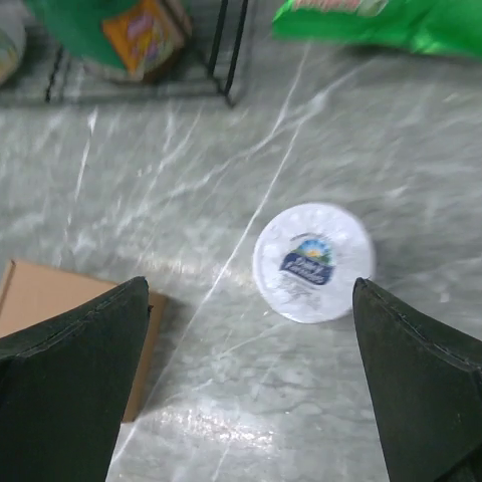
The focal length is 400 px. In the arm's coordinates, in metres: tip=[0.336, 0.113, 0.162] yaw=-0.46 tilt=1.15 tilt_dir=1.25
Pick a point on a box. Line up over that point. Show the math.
Box: at (36, 293)
Going straight down, the gripper lands at: (304, 306)
Error right in the image ~ -0.207 m
Error up in the image ~ 0.014 m
Image right, in the arm's axes = (cos(yaw), sin(yaw)) = (cos(-0.46), sin(-0.46)) = (0.896, -0.444)
Image up, in the arm's axes = (-sin(yaw), cos(yaw)) = (0.444, 0.896)
Move = error right * image right + error up * image up = -0.207 * (0.896, -0.444) + 0.014 * (0.444, 0.896) = (-0.179, 0.104) m
Target = tip + move = (0.336, 0.113) + (-0.179, 0.104) = (0.157, 0.217) m
Length of the move = sqrt((-0.179)**2 + 0.104**2) = 0.207 m
Lined up to begin with (within 0.02 m)? 0.207 >= 0.02, so no
